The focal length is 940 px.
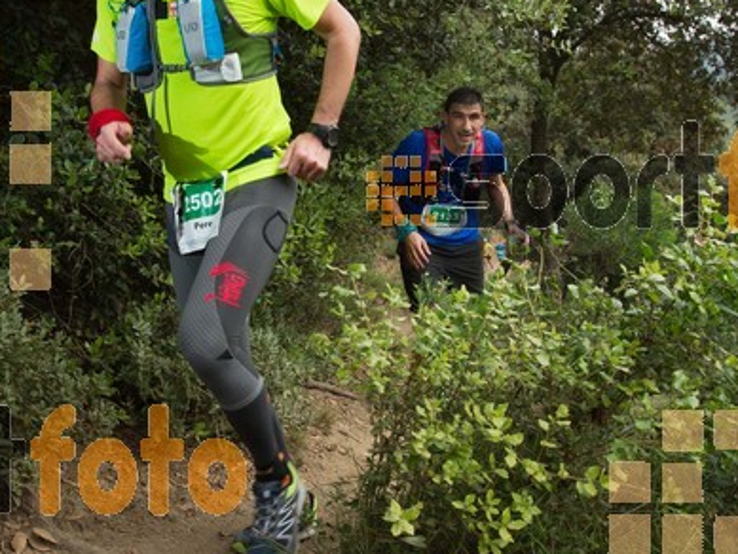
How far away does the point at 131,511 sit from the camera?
451cm

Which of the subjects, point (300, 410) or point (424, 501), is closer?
point (424, 501)

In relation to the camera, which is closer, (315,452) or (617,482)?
(617,482)

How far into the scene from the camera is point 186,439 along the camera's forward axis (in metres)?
5.04

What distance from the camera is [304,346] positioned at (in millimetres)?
6463

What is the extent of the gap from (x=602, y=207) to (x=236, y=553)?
11.6 meters

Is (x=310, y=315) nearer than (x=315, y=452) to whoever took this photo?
No

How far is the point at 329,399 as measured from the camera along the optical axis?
6435 millimetres

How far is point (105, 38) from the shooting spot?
367cm

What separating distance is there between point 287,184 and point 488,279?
881 mm

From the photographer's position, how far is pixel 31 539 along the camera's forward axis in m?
4.07

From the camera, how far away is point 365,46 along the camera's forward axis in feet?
24.4

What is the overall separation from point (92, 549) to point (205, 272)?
153 centimetres

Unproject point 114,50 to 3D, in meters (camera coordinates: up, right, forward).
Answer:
(0.91, -1.02, 3.65)

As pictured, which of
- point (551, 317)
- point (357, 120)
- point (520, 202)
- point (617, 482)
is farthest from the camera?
point (520, 202)

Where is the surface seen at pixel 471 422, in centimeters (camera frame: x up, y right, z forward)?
(-50, 35, 337)

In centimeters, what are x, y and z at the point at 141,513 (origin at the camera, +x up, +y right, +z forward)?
(-113, -110, 452)

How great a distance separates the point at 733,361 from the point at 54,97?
138 inches

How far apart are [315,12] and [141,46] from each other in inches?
27.0

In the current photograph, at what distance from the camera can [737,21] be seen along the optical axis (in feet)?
56.3

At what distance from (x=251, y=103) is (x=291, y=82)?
3.49m

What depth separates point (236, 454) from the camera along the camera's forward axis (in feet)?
16.6

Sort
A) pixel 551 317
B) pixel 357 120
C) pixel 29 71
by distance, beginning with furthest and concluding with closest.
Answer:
pixel 357 120 > pixel 29 71 > pixel 551 317
